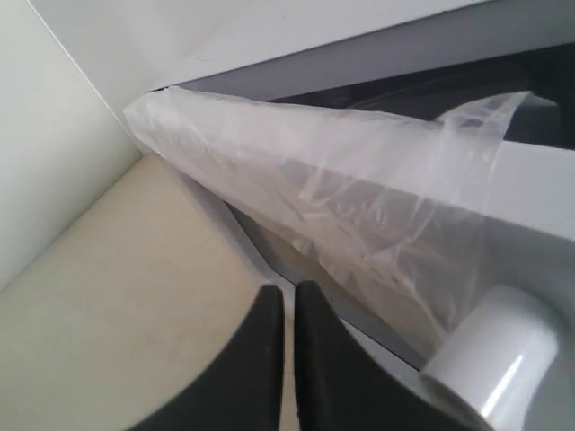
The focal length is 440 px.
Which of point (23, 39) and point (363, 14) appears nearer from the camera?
point (363, 14)

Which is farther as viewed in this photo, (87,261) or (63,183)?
(63,183)

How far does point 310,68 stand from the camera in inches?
10.78

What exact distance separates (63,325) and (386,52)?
609 mm

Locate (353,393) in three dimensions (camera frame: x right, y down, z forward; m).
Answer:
(0.010, 0.030, 0.069)

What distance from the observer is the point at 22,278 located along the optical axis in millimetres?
833

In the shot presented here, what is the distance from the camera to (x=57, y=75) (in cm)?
87.9

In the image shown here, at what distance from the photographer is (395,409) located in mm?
64

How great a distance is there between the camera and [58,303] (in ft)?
2.29

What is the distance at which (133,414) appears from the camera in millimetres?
450

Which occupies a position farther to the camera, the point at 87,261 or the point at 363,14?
the point at 87,261

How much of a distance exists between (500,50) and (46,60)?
88.3cm

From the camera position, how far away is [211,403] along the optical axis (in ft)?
0.22

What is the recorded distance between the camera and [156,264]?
65.8cm

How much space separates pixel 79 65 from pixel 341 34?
2.649ft

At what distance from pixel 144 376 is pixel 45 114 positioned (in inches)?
23.98

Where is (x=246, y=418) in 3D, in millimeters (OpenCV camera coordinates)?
(-5, 31, 62)

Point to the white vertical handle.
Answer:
(499, 351)
